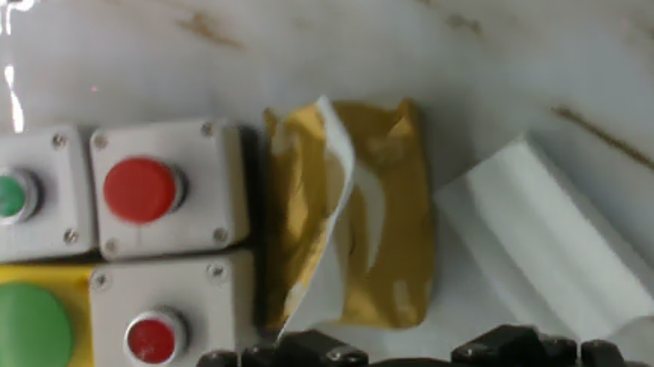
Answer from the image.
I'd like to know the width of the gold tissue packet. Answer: The gold tissue packet is roughly 0.093 metres across.
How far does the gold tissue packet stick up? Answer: The gold tissue packet stands 0.103 metres high.
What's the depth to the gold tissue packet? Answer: From the lens, the gold tissue packet is about 0.361 metres away.
